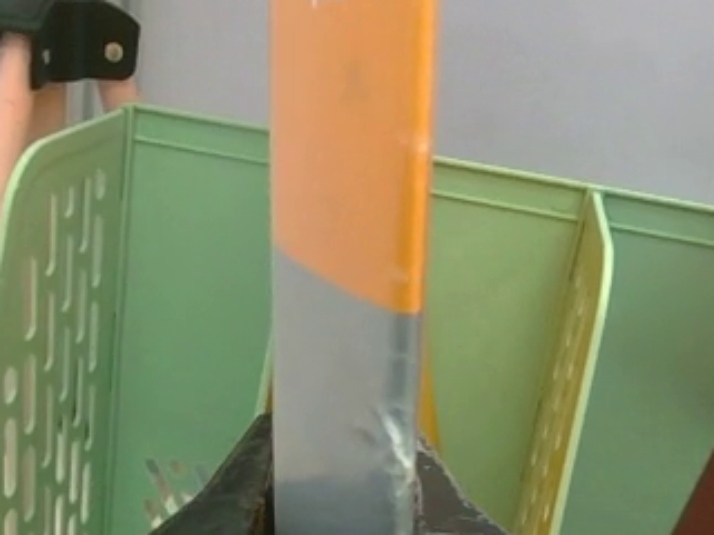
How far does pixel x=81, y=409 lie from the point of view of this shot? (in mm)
327
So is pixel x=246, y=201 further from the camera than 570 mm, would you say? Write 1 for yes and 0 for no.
0
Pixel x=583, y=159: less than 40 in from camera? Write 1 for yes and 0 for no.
1
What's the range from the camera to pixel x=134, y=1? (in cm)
61
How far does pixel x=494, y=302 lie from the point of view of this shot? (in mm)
305
